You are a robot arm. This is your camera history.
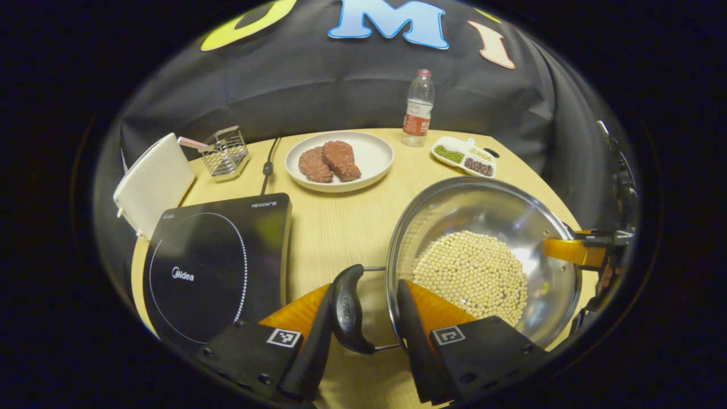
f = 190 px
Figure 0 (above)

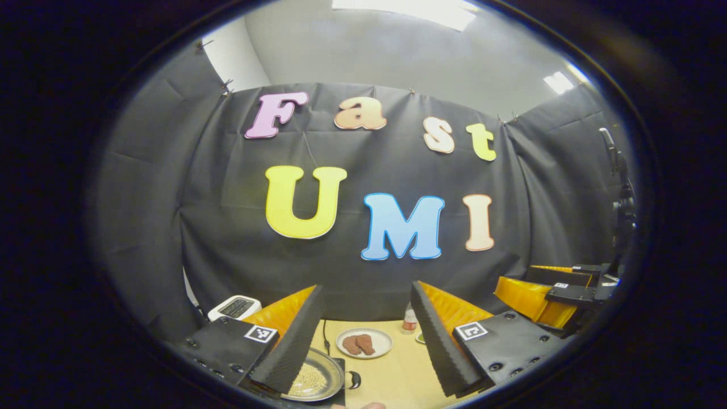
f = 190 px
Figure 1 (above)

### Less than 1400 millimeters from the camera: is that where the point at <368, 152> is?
yep

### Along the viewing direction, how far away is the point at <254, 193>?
approx. 669 millimeters

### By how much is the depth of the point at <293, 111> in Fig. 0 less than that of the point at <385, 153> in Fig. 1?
347 millimeters

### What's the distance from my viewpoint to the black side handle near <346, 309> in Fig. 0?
approx. 102 millimeters

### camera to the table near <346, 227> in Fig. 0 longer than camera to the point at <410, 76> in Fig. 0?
nope

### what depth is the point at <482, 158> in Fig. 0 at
approx. 366 millimeters

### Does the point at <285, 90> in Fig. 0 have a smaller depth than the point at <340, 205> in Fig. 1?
yep

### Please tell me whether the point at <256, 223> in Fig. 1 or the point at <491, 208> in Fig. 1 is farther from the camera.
the point at <491, 208> in Fig. 1

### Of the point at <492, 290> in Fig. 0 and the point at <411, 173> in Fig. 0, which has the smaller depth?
the point at <492, 290> in Fig. 0

